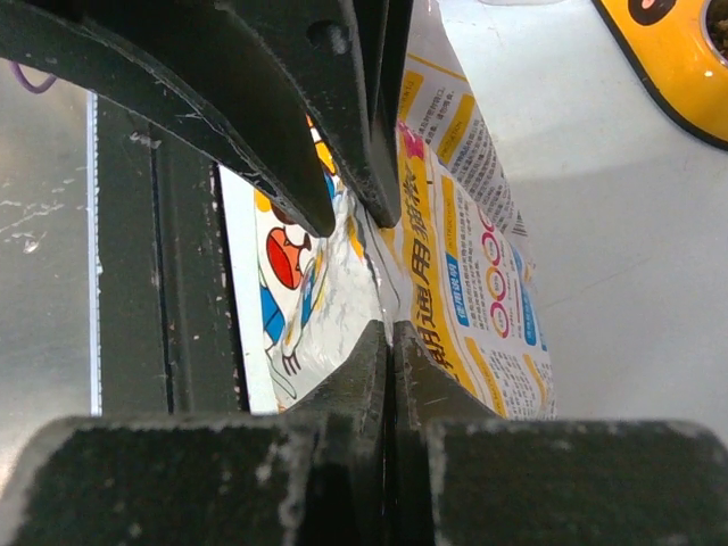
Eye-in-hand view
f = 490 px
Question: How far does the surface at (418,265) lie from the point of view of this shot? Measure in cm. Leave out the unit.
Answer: 18.0

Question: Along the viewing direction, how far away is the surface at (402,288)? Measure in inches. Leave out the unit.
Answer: 6.1

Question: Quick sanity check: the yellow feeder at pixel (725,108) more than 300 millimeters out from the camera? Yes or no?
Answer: Yes

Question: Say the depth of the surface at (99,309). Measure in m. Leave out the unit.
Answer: 0.456

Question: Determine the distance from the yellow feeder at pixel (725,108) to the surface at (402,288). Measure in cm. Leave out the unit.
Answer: 42.4

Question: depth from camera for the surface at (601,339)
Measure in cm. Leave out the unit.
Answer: 38.5

